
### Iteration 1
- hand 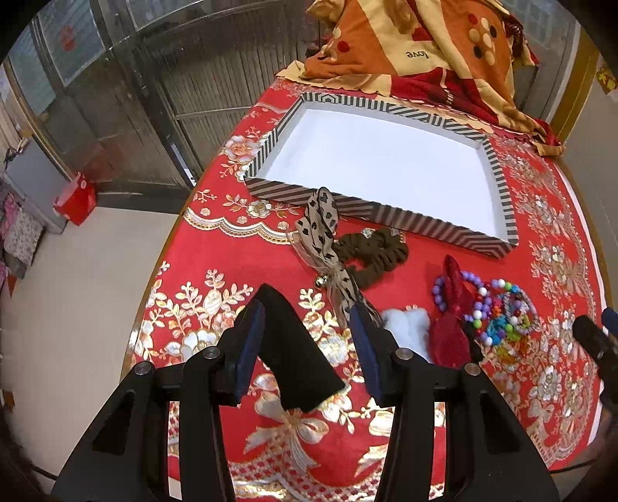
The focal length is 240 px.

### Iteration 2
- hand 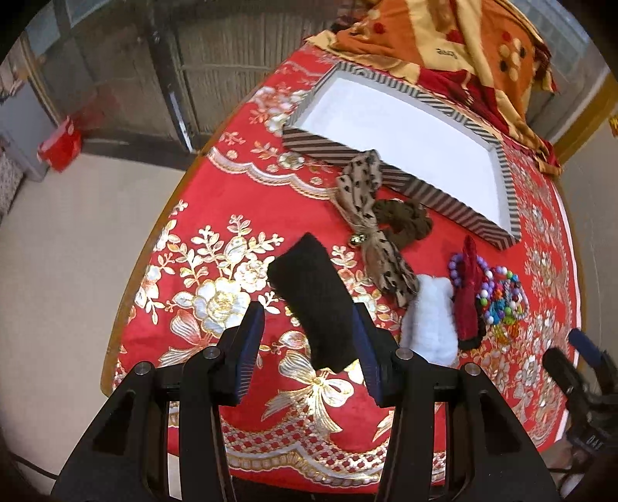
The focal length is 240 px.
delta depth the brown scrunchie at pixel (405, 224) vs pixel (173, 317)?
1.3 in
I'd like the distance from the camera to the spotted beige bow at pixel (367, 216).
8.5 in
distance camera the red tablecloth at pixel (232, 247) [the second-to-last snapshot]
10.0 in
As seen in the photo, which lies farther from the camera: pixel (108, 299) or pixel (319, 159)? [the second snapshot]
pixel (108, 299)
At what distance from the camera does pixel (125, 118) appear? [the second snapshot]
39.0 in
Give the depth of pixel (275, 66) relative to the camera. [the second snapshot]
27.3 in
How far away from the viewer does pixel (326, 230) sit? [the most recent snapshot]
9.1 in
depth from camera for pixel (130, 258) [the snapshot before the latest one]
48.8 in
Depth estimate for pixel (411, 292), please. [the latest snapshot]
7.5 in
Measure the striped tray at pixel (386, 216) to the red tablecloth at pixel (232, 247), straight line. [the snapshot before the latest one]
6.7 in
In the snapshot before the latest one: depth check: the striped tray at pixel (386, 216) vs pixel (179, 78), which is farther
pixel (179, 78)
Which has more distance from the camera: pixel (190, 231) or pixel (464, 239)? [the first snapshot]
pixel (190, 231)
